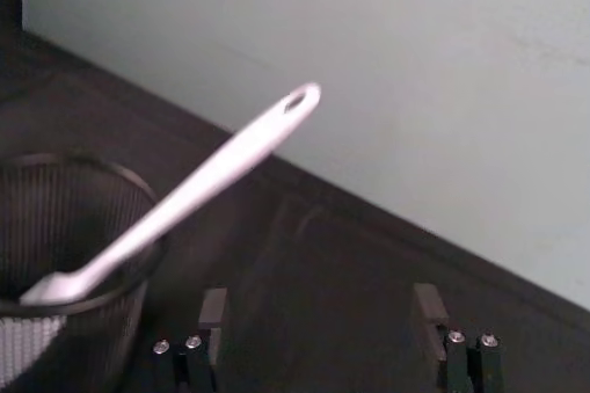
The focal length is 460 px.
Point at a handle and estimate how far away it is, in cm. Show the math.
Pixel: (268, 131)
Edge pixels: (190, 174), (210, 198)
Span in the image = √((210 - 190)² + (198 - 174)²) = 31 px
True span ≈ 1.3 cm
Depth = focal length × true span / span in the image = 460 × 1.3 / 31 = 19.3 cm
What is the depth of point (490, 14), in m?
0.612
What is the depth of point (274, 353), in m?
0.282
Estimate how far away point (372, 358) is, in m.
0.298
